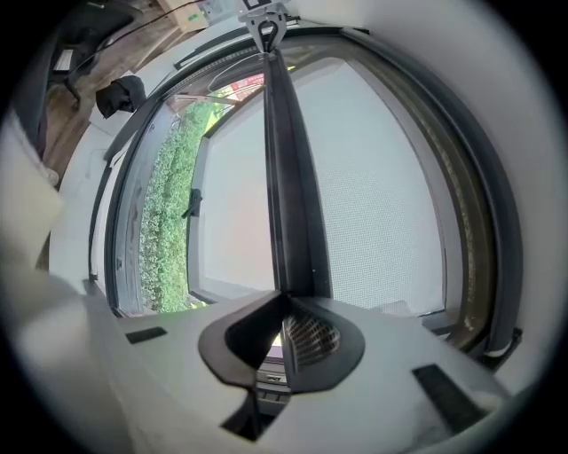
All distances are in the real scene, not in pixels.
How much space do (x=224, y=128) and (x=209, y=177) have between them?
273 mm

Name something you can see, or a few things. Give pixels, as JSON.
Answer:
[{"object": "bar", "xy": [288, 177]}]

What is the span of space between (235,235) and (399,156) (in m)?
0.45

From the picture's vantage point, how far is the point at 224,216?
16.95 inches

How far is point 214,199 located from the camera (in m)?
0.48

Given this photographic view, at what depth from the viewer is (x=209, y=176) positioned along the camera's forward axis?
0.54 meters

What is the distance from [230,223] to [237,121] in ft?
1.57

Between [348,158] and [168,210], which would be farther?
[168,210]

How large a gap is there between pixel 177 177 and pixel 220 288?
458.5cm

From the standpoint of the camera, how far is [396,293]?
0.18 metres

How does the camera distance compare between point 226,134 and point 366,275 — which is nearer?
point 366,275

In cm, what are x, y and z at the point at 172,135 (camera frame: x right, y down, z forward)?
(-366.1, -290.0, 314.4)

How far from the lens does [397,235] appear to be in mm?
192

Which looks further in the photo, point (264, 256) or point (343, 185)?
point (264, 256)

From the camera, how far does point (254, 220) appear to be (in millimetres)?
358

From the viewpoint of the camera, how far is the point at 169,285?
8.614 feet

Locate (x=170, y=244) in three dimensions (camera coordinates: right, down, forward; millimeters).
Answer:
(-3092, 568, 2993)

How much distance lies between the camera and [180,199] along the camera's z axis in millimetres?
3440
